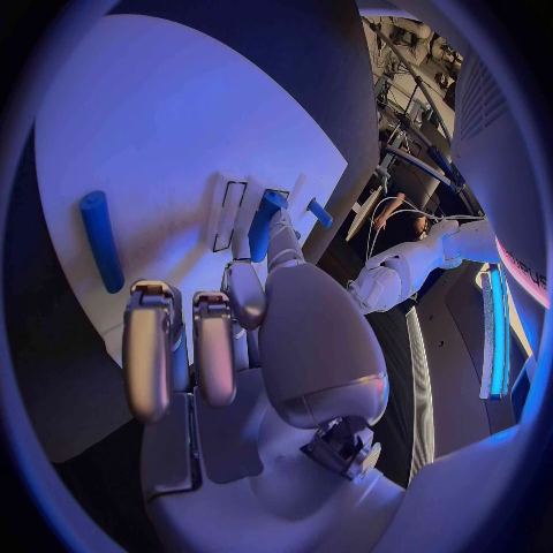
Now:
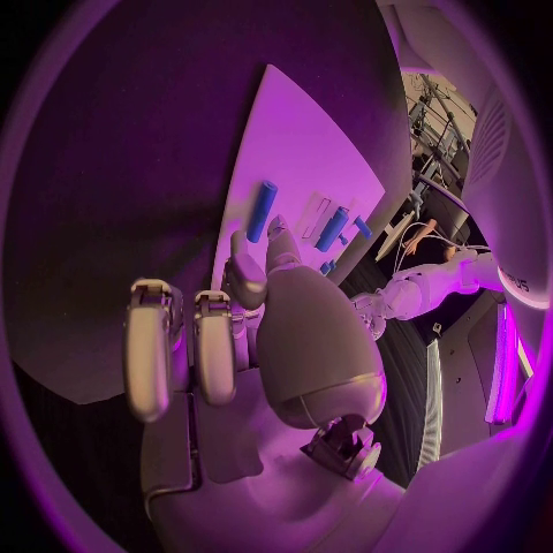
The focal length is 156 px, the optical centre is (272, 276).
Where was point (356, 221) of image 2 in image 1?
[311, 206]
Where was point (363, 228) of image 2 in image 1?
[321, 215]
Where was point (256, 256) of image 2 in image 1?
hidden
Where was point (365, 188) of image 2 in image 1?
[317, 159]
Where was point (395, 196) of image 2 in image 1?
[360, 171]
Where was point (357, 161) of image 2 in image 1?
[294, 115]
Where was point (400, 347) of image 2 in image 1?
[379, 322]
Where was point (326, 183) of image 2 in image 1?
[236, 156]
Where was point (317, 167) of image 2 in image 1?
[202, 131]
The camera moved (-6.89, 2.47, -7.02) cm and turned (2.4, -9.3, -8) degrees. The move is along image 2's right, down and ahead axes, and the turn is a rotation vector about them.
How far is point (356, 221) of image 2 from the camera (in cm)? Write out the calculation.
Match in image 1: (311, 206)
Lens distortion: too large to triangulate
Depth by eye: about 29.3 cm
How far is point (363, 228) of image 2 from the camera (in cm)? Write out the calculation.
Match in image 1: (321, 215)
Lens distortion: too large to triangulate
Depth by eye: about 28.2 cm
